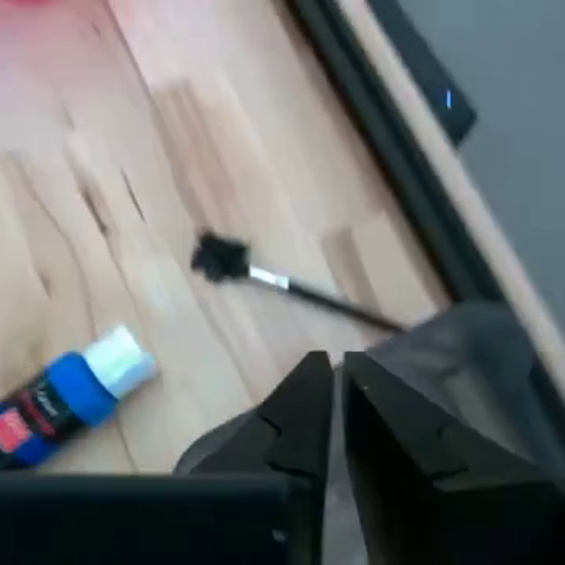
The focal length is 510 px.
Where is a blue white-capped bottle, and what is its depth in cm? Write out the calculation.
Location: (30, 422)
Edges: (12, 393), (54, 452)
Size in the image = sqrt((54 - 12)^2 + (452 - 393)^2) = 72 px
Actual size ≈ 3.0 cm
Depth = focal length * actual size / size in the image = 510 * 3.0 / 72 = 21.2 cm
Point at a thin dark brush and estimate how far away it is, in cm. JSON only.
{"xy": [292, 286], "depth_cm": 25.8}
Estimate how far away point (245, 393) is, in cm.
24.5
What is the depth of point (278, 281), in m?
0.259
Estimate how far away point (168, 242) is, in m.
0.262
